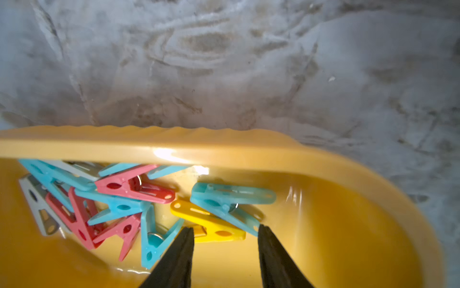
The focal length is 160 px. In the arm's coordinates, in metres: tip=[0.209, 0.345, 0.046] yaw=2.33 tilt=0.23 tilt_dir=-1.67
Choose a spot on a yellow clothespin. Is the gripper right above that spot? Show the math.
Yellow clothespin: at (214, 226)
Spot straight below the gripper: (231, 213)
Offset right in the picture ≈ -0.012 m
Offset up in the picture ≈ -0.012 m
Picture right, in the arm's axes = (cos(yaw), sin(yaw)) = (cos(2.33), sin(2.33)) = (-0.688, 0.725)
Picture up, in the arm's axes = (-sin(yaw), cos(yaw)) = (-0.725, -0.688)
Move = offset right × picture right + offset up × picture up = -0.012 × (-0.688, 0.725) + (-0.012) × (-0.725, -0.688) = (0.017, 0.000) m
Goal = tip + move = (0.209, 0.345) + (0.017, 0.000) = (0.226, 0.345) m
Length of the move = √(0.017² + 0.000²) = 0.017 m
Lined up (within 0.02 m)? 0.017 < 0.02, so yes
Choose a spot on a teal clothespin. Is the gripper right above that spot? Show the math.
Teal clothespin: at (231, 197)
Spot straight below the gripper: (231, 213)
Offset right in the picture ≈ 0.000 m
Offset up in the picture ≈ 0.013 m
Picture right, in the arm's axes = (cos(yaw), sin(yaw)) = (cos(2.33), sin(2.33)) = (-0.688, 0.725)
Picture up, in the arm's axes = (-sin(yaw), cos(yaw)) = (-0.725, -0.688)
Move = offset right × picture right + offset up × picture up = 0.000 × (-0.688, 0.725) + 0.013 × (-0.725, -0.688) = (-0.009, -0.009) m
Goal = tip + move = (0.209, 0.345) + (-0.009, -0.009) = (0.200, 0.336) m
Length of the move = √((-0.009)² + (-0.009)²) = 0.013 m
Lined up (within 0.02 m)? 0.013 < 0.02, so yes
